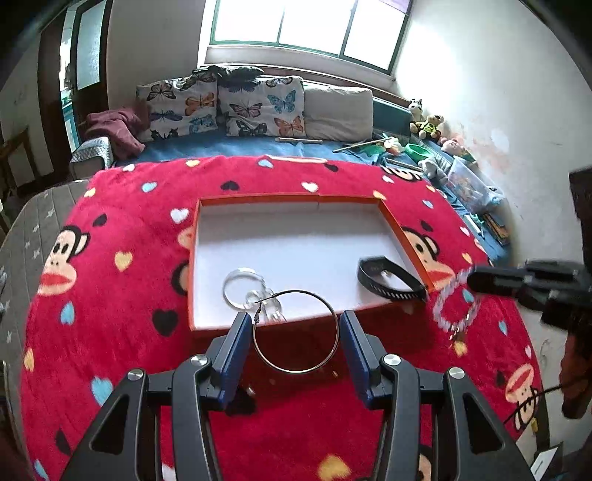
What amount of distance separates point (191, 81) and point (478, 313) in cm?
174.9

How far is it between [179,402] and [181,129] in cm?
158.9

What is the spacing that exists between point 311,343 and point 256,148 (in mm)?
1203

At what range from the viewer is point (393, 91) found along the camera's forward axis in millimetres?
1942

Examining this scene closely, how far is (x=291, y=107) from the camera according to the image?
132.2 cm

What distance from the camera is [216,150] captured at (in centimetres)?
109.6

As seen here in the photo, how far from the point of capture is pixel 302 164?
46.0cm

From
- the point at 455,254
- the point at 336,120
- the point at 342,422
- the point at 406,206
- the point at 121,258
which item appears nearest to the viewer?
the point at 342,422

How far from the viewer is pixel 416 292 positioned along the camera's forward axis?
23.3 cm

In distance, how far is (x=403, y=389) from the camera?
0.061 metres

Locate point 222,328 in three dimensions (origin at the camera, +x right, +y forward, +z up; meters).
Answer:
(-0.067, 0.193, -0.065)

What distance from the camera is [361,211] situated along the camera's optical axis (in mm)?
373

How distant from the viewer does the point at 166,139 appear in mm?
1137

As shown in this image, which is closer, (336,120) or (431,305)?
(431,305)

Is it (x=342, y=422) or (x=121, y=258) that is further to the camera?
(x=121, y=258)

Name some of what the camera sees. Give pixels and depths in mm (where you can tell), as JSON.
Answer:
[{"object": "blue daybed", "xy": [229, 146], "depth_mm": 1143}, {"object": "bright window", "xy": [306, 26]}]

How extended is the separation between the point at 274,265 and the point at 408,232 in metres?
0.256

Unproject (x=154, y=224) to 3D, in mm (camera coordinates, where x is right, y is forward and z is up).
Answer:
(-209, 284, 48)
